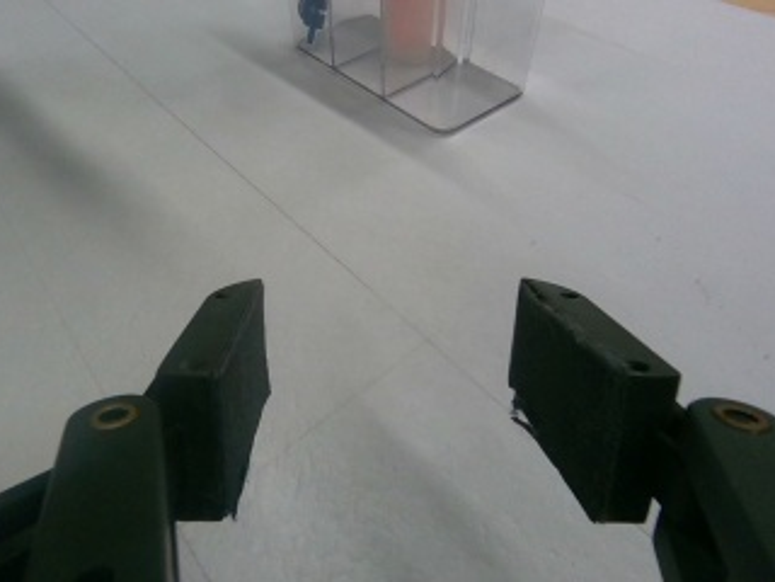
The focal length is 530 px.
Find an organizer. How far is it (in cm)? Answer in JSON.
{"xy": [439, 54], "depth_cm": 21.7}
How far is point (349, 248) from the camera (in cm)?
20.3
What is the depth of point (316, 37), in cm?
28.9
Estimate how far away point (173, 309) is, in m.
0.19
